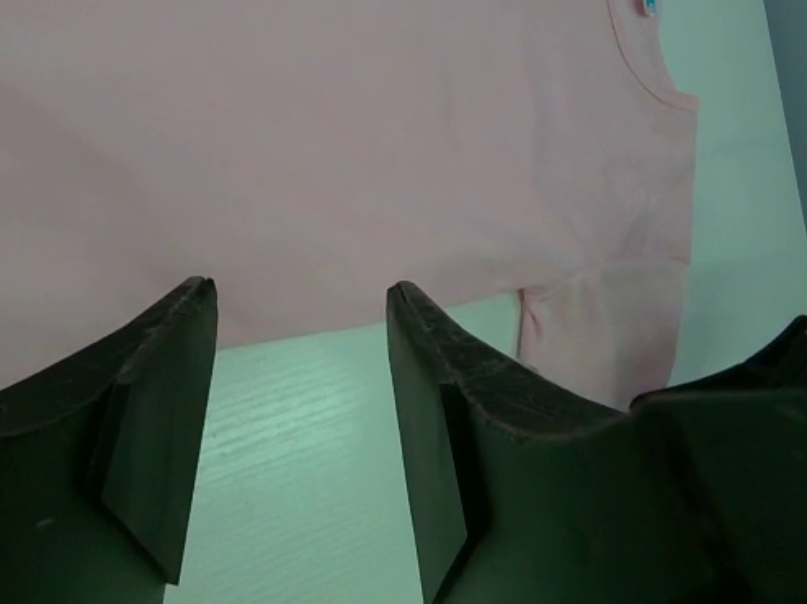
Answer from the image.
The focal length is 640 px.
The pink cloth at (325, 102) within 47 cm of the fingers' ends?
Yes
